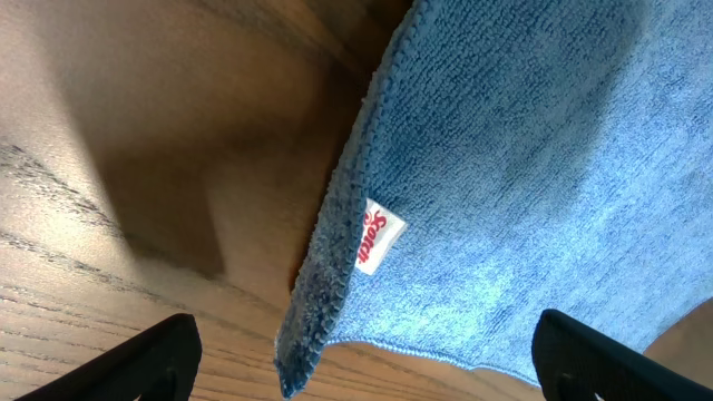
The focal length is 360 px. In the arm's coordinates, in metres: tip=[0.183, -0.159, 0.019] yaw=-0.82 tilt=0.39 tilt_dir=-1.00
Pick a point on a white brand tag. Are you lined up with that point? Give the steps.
White brand tag: pixel (384, 226)
Where the gripper would land: (322, 261)
Offset right in the picture ~ 0.019 m
Offset up in the picture ~ 0.014 m
Picture right, in the arm's axes = (cos(yaw), sin(yaw)) = (cos(-0.82), sin(-0.82)) = (0.682, -0.731)
Picture up, in the arm's axes = (-sin(yaw), cos(yaw)) = (0.731, 0.682)
Move = offset right * picture right + offset up * picture up = 0.019 * (0.682, -0.731) + 0.014 * (0.731, 0.682) = (0.023, -0.004) m
Target = tip + move = (0.183, -0.159) + (0.023, -0.004) = (0.206, -0.163) m
Distance to move = sqrt(0.023**2 + (-0.004)**2) = 0.023 m
Lined up (within 0.02 m)? 0.023 >= 0.02, so no
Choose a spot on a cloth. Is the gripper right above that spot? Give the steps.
Cloth: pixel (528, 146)
Where the gripper would land: (322, 261)
Offset right in the picture ~ 0.074 m
Offset up in the picture ~ 0.031 m
Picture right, in the arm's axes = (cos(yaw), sin(yaw)) = (cos(-0.82), sin(-0.82)) = (0.682, -0.731)
Picture up, in the arm's axes = (-sin(yaw), cos(yaw)) = (0.731, 0.682)
Move = offset right * picture right + offset up * picture up = 0.074 * (0.682, -0.731) + 0.031 * (0.731, 0.682) = (0.073, -0.033) m
Target = tip + move = (0.183, -0.159) + (0.073, -0.033) = (0.256, -0.192) m
Distance to move = sqrt(0.073**2 + (-0.033)**2) = 0.080 m
Lined up (within 0.02 m)? 0.080 >= 0.02, so no
